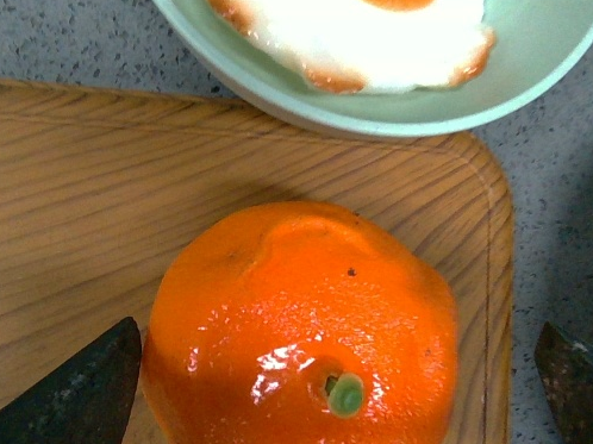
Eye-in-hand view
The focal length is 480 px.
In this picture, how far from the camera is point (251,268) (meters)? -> The distance between the lens and point (251,268) is 0.089 m.
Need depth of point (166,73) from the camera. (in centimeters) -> Looking through the camera, point (166,73) is about 16.0 cm away.
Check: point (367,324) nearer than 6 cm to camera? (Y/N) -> N
